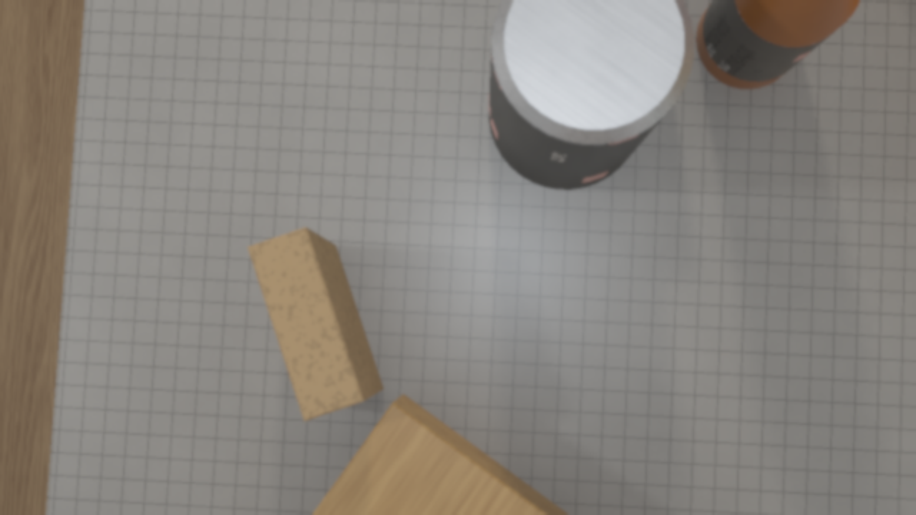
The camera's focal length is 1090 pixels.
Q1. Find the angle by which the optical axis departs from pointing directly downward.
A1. Around 4 deg.

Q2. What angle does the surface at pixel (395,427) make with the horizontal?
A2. Around 0 deg.

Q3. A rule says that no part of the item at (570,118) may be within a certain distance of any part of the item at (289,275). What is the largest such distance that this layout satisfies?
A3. Around 3 inches.

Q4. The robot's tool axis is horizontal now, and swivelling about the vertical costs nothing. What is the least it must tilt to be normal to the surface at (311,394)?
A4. Around 90 deg.

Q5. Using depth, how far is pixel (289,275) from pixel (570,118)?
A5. Around 5 inches.

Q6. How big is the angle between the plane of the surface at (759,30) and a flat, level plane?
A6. Around 89 deg.

